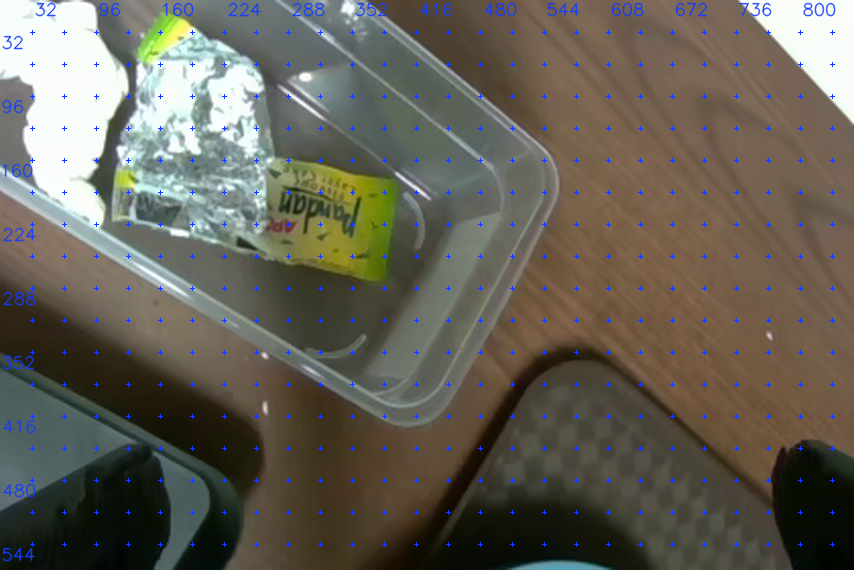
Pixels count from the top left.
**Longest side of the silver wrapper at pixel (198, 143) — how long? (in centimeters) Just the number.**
9

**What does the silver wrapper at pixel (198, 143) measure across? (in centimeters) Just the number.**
6

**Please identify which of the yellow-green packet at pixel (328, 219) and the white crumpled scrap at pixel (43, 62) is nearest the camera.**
white crumpled scrap

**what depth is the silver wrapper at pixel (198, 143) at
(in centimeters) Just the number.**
30

